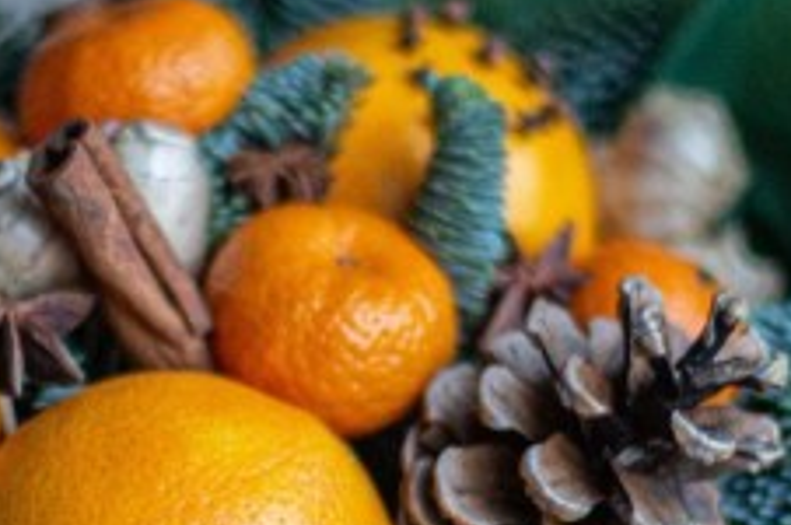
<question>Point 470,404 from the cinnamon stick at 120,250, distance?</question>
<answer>Estimated: 6.9 cm.</answer>
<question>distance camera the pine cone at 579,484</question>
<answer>Its depth is about 50.8 cm.</answer>
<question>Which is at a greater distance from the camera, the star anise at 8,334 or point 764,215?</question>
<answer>Farther: point 764,215</answer>
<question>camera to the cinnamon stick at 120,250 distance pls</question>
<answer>The depth is 51.6 cm.</answer>
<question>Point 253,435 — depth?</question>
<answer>It's about 49.7 cm away.</answer>
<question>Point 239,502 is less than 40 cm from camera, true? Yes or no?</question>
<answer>No.</answer>
